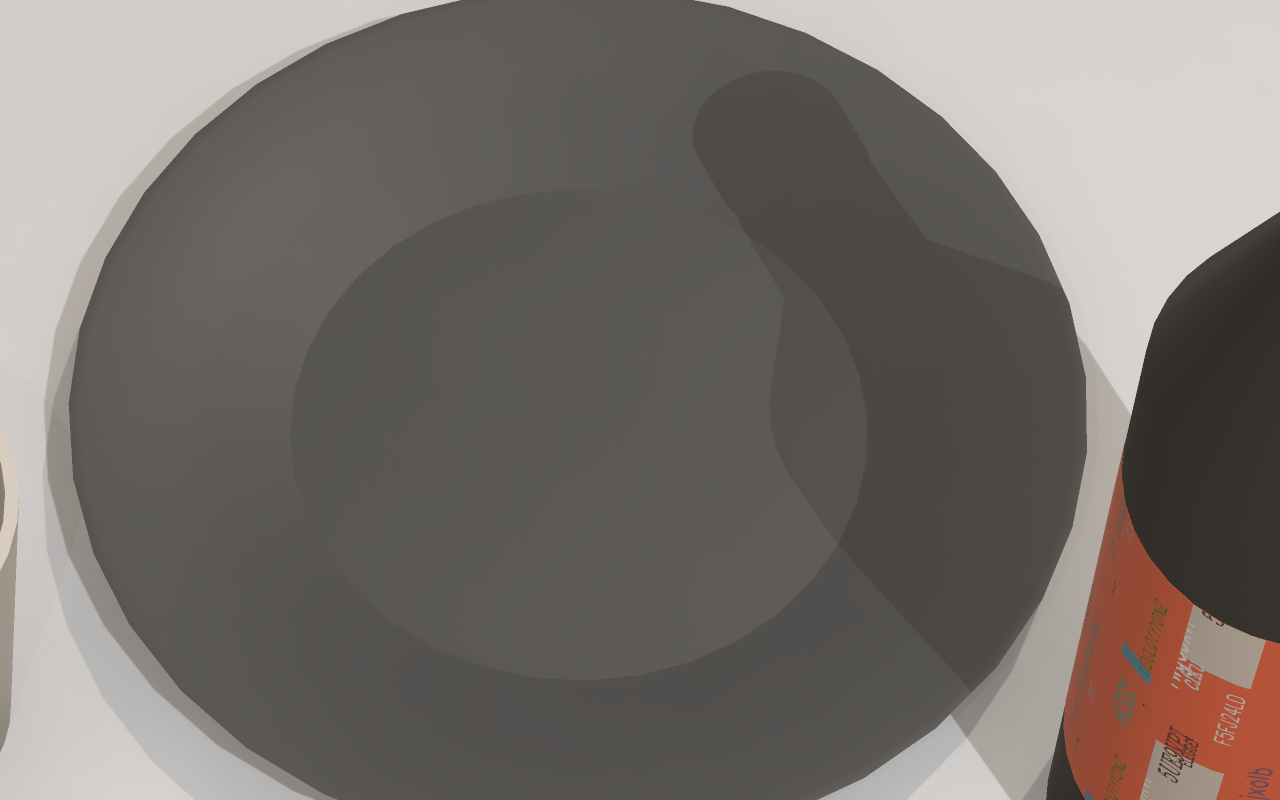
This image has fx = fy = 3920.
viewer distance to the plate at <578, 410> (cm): 97
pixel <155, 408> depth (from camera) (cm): 95
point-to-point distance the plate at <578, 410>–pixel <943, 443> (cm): 9
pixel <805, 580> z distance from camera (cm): 94
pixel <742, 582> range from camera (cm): 94
